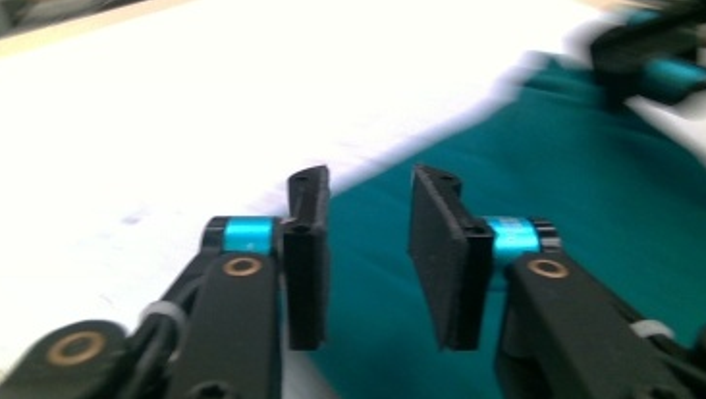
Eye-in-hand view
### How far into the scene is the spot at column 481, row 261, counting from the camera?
~80 millimetres

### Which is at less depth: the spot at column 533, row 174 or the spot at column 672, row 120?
The spot at column 533, row 174

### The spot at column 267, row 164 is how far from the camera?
~210 millimetres

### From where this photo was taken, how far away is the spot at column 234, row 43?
~297 millimetres

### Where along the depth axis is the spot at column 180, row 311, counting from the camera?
~69 millimetres

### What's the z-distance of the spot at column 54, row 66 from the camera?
~260 millimetres

